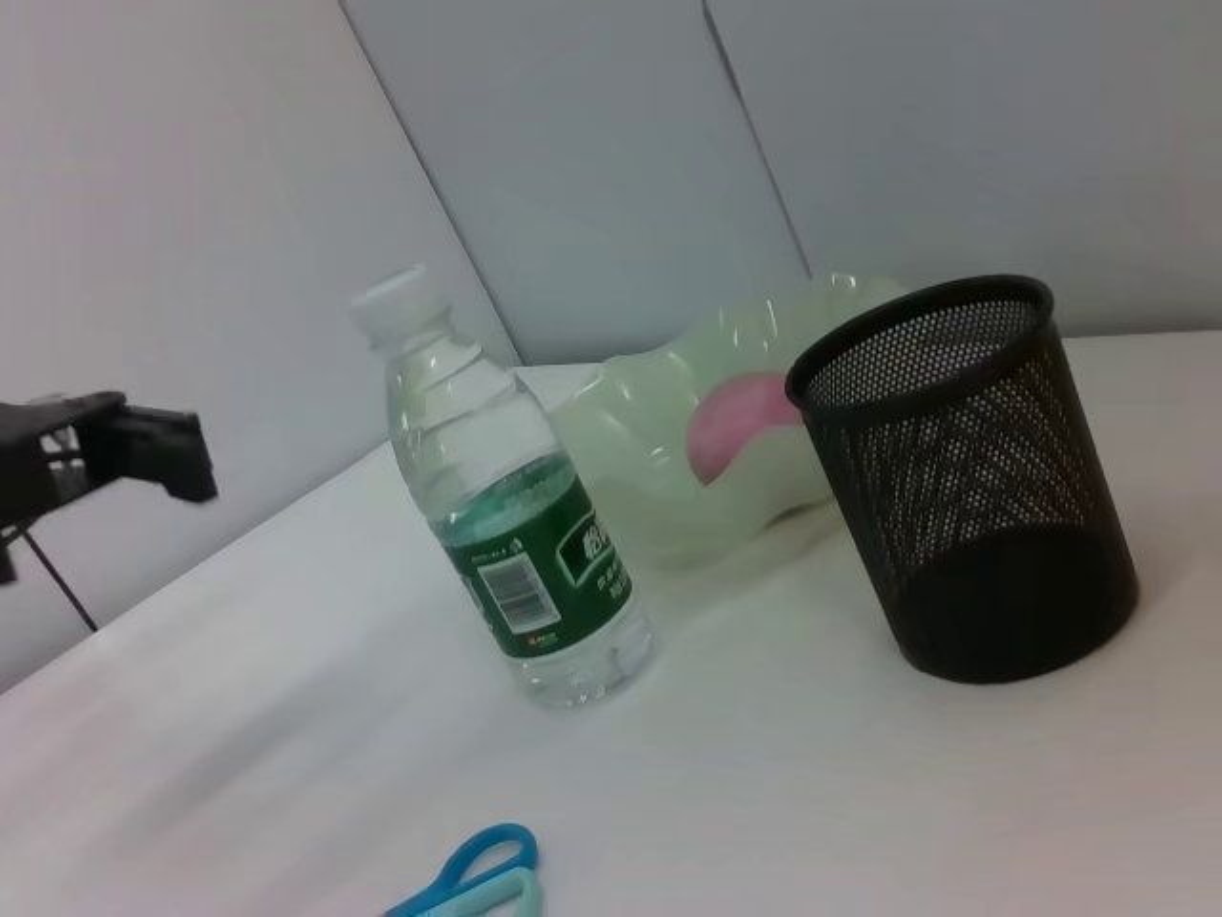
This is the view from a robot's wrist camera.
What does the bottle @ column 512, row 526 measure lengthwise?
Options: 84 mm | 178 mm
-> 178 mm
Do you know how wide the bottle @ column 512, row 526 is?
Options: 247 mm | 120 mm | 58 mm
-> 58 mm
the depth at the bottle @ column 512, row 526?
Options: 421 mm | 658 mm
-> 421 mm
